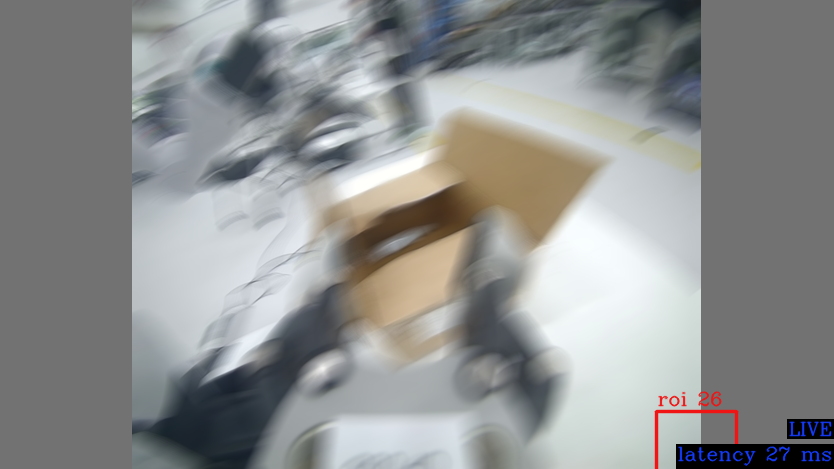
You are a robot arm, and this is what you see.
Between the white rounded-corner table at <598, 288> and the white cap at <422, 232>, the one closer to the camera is the white rounded-corner table.
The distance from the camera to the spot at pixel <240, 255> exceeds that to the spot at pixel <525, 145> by 133.4 cm.
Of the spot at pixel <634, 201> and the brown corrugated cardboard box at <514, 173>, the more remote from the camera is the spot at pixel <634, 201>.
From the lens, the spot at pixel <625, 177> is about 130.5 cm away.
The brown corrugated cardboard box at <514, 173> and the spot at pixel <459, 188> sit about 12.3 cm from each other.
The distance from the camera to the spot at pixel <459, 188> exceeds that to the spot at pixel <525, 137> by 12.2 cm.
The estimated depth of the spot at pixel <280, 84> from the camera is 28.3 cm.
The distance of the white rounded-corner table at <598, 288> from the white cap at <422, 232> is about 37.2 cm.
